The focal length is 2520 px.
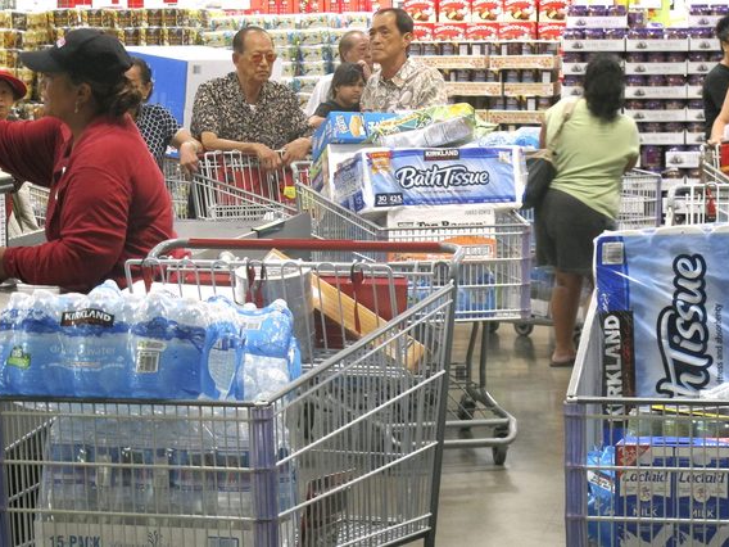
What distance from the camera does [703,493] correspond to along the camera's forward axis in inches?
172

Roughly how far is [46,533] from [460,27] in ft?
68.8

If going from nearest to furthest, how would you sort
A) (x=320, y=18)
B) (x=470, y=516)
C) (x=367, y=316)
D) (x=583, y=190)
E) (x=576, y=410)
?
(x=576, y=410)
(x=367, y=316)
(x=470, y=516)
(x=583, y=190)
(x=320, y=18)

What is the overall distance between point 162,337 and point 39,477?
0.59 m

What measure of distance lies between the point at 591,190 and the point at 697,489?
8265 millimetres

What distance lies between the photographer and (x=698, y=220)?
8.93 metres

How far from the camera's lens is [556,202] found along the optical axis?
41.5 feet

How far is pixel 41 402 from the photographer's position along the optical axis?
188 inches

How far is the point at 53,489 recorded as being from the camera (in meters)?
4.84

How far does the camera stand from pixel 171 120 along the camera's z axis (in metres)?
12.3

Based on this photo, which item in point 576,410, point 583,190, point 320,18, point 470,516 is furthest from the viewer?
point 320,18

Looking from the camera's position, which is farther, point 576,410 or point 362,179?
point 362,179

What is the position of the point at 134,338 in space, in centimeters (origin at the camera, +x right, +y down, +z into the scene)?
(-43, 12, 470)

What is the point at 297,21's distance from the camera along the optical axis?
2428 cm

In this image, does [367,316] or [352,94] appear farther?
[352,94]

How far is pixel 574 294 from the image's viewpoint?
501 inches

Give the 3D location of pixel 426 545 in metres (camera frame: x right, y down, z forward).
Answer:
(0.15, 0.64, 5.93)

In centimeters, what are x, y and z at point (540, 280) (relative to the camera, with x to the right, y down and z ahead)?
(98, 4, 1406)

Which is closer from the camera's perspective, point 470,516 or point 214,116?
point 470,516

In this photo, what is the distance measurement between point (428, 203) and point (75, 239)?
378cm

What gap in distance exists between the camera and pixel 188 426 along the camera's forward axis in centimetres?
471

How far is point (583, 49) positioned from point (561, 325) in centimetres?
1111

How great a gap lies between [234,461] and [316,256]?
19.0 ft
